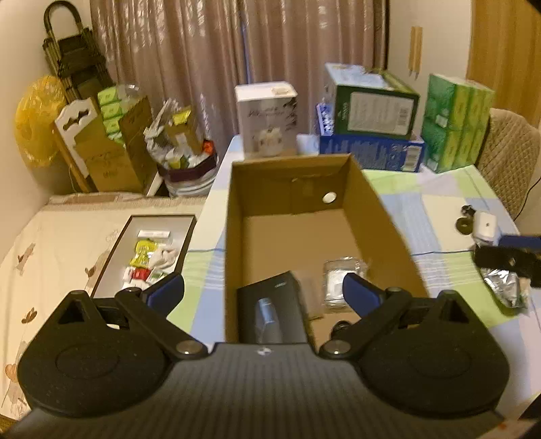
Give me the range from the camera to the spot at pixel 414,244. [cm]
42.0 centimeters from the camera.
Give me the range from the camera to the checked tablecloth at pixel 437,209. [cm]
48.2 centimeters from the camera.
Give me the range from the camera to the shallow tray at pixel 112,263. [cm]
65.8 centimeters from the camera.
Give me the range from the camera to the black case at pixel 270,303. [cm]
29.5 centimeters from the camera.
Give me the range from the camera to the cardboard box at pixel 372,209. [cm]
35.3 centimeters from the camera.
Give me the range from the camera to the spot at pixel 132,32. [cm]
116.6 centimeters from the camera.
